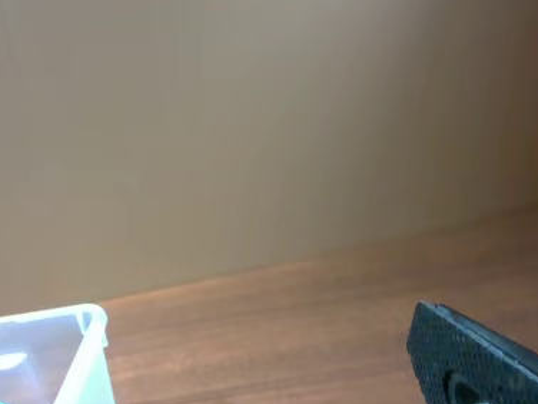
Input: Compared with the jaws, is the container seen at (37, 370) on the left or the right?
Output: Confirmed: left.
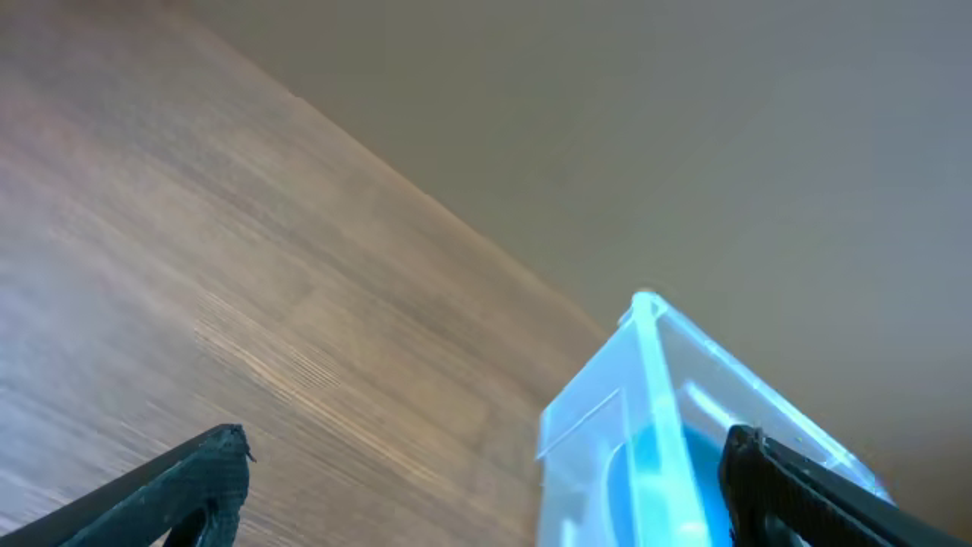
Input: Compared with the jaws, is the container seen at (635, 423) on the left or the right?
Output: Confirmed: right.
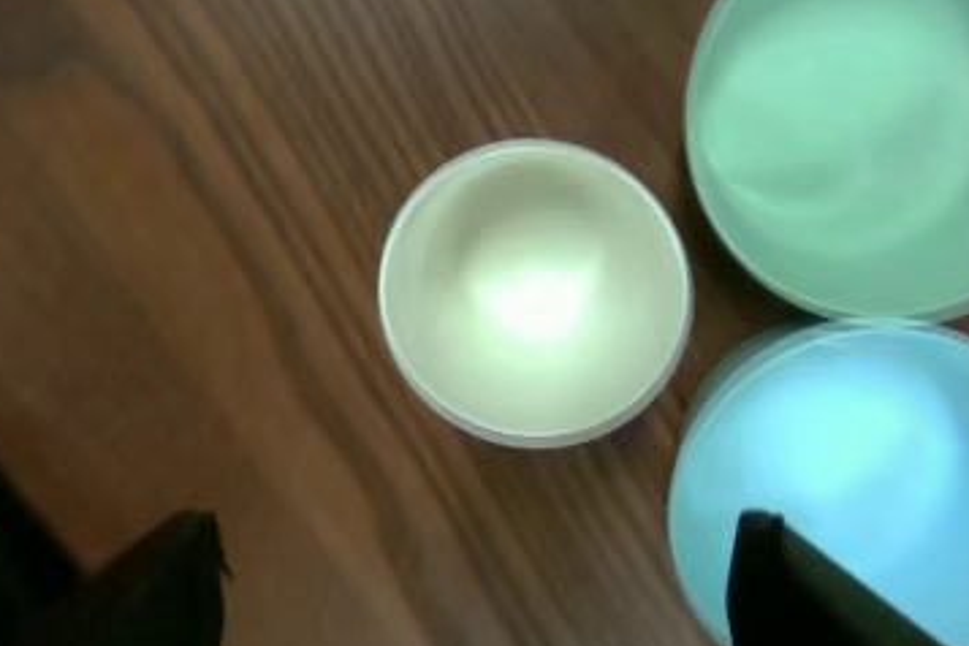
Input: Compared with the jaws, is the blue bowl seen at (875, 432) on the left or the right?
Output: Confirmed: right.
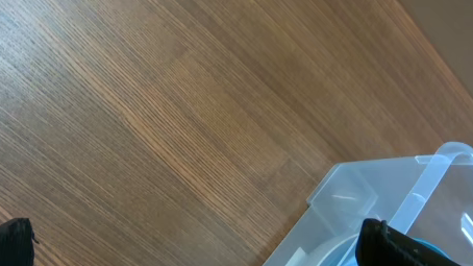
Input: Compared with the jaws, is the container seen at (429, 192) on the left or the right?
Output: Confirmed: right.
